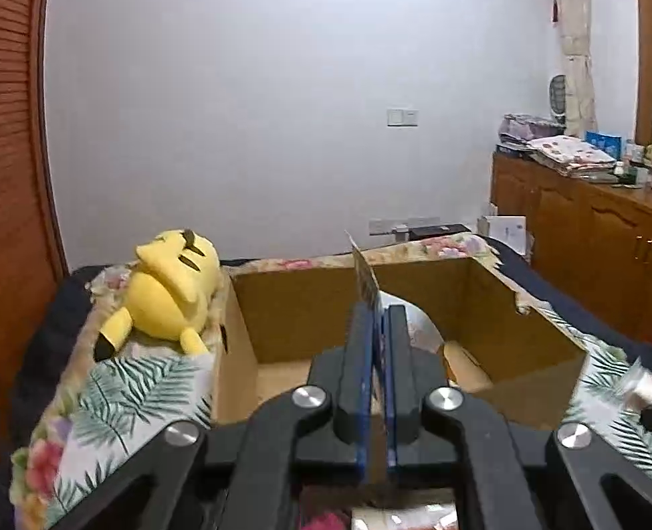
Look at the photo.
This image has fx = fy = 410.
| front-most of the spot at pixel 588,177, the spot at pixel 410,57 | the spot at pixel 588,177 |
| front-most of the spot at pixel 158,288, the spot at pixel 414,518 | the spot at pixel 414,518 |
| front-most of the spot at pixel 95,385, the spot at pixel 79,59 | the spot at pixel 95,385 |
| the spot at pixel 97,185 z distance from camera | 1.90 m |
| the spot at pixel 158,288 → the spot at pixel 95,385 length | 0.51 m |
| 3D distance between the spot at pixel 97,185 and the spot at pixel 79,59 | 0.65 m |
